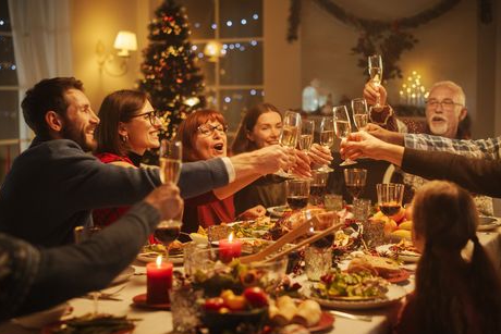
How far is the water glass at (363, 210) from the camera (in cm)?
316.2
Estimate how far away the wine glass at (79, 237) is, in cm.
201.8
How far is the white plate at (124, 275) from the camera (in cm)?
222.1
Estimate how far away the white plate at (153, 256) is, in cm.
253.1
